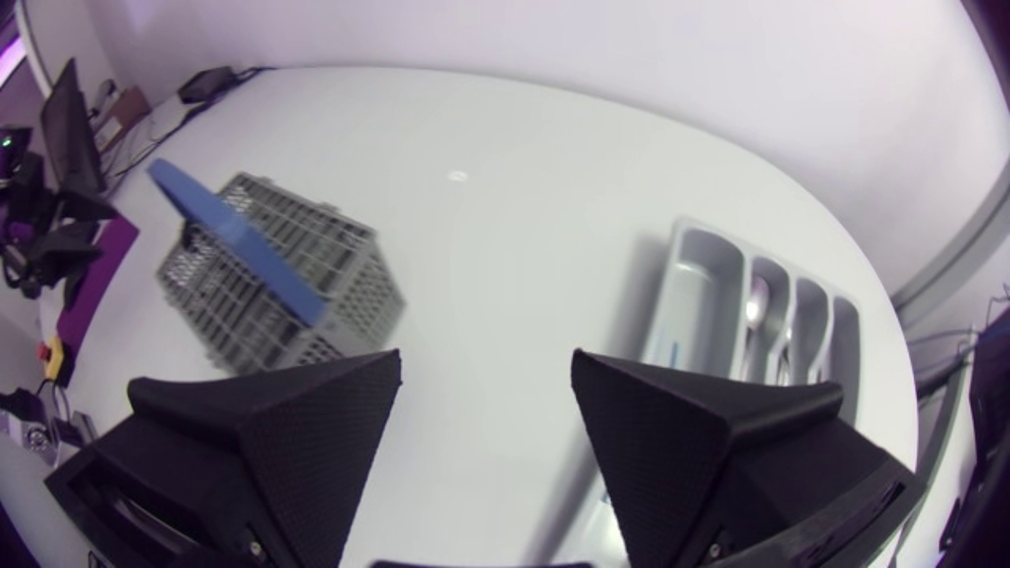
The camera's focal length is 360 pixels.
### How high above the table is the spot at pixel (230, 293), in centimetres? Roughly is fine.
Measured up from the table, the spot at pixel (230, 293) is at 12 cm.

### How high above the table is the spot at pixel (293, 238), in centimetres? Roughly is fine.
Relative to the table, the height of the spot at pixel (293, 238) is 12 cm.

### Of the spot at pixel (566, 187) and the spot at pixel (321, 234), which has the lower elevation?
The one that's lower is the spot at pixel (566, 187).

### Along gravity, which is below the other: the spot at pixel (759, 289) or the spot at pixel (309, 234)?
Of the spot at pixel (759, 289) and the spot at pixel (309, 234), the spot at pixel (759, 289) is lower.

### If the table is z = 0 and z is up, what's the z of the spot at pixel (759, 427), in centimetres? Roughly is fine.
Relative to the table, the height of the spot at pixel (759, 427) is 26 cm.

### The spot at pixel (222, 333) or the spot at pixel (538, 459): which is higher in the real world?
Of the spot at pixel (222, 333) and the spot at pixel (538, 459), the spot at pixel (222, 333) is higher.

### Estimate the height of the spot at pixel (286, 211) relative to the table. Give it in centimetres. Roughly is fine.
The spot at pixel (286, 211) is 12 cm above the table.

